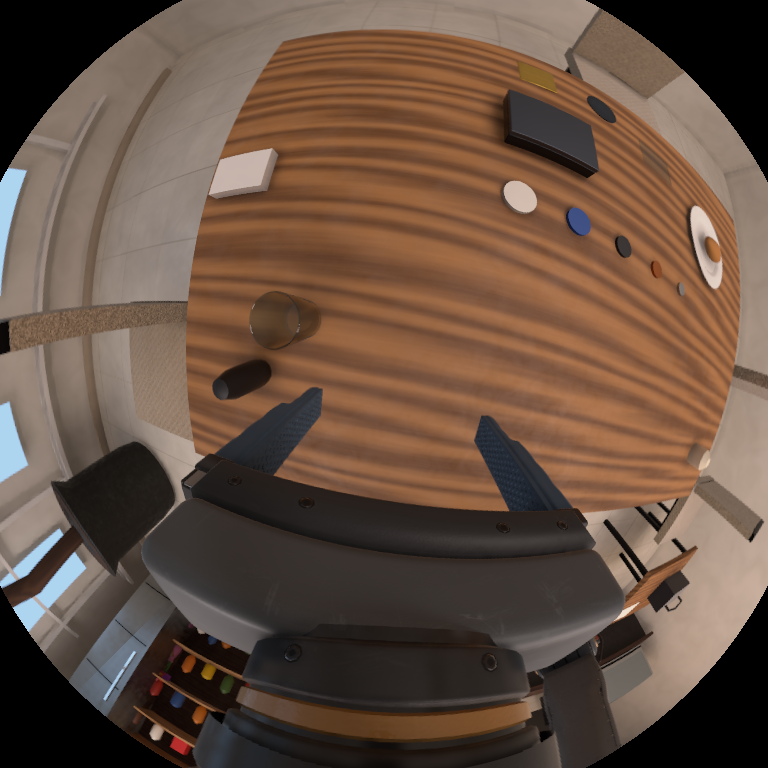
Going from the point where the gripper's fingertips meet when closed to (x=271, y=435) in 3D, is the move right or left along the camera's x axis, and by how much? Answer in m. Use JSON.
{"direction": "left", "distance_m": 0.069}

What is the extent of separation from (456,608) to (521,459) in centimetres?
11.2

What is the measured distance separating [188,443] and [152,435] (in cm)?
46.2

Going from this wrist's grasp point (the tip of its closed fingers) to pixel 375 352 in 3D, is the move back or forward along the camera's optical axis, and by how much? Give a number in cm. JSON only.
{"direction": "forward", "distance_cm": 18.5}

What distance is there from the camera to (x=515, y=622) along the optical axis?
0.033 m

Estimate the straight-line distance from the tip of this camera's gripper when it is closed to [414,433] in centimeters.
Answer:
22.3

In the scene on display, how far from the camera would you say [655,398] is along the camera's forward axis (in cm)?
36.4

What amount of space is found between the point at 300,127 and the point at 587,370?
2.247 ft

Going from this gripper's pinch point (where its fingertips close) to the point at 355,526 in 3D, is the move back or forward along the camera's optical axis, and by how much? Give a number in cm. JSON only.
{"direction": "back", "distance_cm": 14.5}

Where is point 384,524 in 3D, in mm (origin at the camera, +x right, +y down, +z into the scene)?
(0, 38, 64)

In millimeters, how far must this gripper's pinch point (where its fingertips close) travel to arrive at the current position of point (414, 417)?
211

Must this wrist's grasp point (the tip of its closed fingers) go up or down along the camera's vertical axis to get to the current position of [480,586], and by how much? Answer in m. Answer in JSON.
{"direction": "down", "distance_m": 0.020}

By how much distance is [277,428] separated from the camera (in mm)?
128

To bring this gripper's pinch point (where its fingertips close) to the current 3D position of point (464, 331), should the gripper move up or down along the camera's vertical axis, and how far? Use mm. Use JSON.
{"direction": "up", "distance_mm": 104}

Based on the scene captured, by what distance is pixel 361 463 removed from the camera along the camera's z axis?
0.441m

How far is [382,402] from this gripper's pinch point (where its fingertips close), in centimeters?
20.5

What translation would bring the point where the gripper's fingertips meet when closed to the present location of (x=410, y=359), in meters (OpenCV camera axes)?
(0.026, -0.062, 0.184)

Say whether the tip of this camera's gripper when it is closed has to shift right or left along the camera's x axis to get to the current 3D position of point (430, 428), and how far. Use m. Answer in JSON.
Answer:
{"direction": "right", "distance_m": 0.062}

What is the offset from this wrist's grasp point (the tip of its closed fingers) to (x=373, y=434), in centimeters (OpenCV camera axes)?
(-3.1, 5.8, 21.9)

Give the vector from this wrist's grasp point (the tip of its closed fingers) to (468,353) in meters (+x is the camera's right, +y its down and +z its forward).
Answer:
(0.115, -0.072, 0.175)
